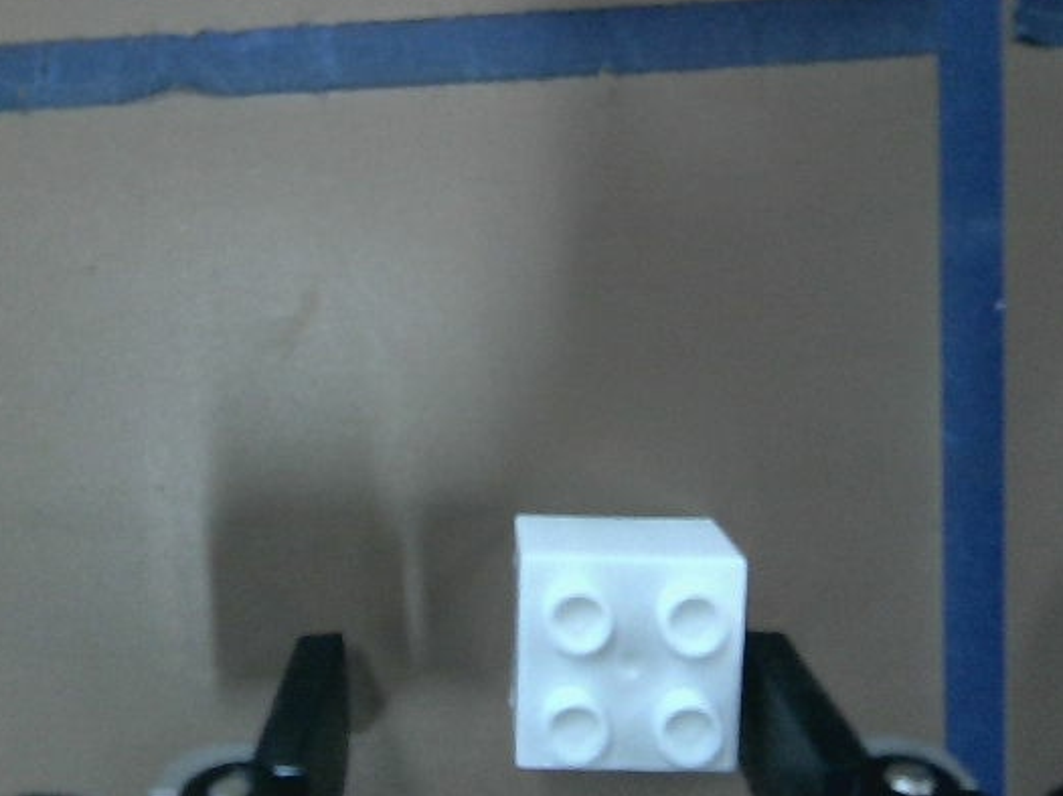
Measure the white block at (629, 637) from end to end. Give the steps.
Actual size ≈ 3.6 cm
Opposite edges: (627, 768), (632, 519)
Size in pixels = √((632 − 627)² + (768 − 519)²) = 249 px
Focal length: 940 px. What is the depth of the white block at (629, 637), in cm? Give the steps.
Distance from the camera = focal length × actual size / size in pixels = 940 × 3.6 / 249 = 13.6 cm
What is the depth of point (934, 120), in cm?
14.9
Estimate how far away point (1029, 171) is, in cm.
15.0
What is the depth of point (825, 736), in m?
0.120
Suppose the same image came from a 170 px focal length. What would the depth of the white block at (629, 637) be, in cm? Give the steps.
Distance from the camera = focal length × actual size / size in pixels = 170 × 3.6 / 249 = 2.5 cm
